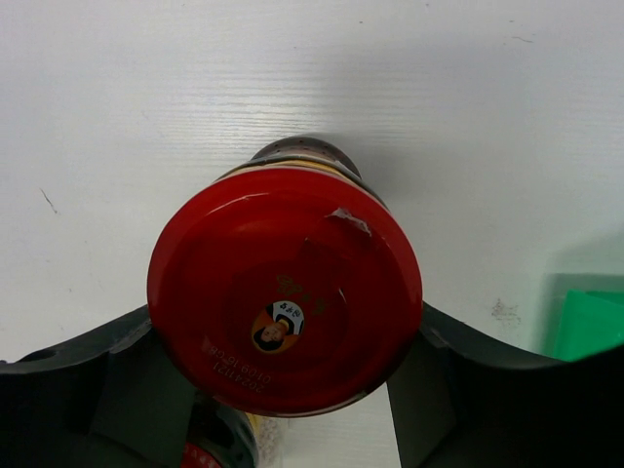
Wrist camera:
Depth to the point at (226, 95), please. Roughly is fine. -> 8 inches
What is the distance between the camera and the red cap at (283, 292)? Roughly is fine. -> 4 inches
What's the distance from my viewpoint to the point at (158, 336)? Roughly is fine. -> 4 inches
